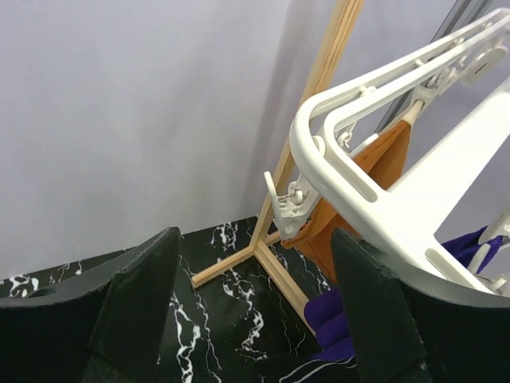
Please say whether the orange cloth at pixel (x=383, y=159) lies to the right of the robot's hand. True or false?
True.

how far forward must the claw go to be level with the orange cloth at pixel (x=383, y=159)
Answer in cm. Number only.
13.8

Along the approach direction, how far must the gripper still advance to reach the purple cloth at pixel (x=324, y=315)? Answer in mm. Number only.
69

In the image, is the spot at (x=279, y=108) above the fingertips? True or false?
True.

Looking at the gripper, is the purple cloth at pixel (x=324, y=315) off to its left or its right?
right

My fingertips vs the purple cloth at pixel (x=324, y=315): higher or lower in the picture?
Higher.

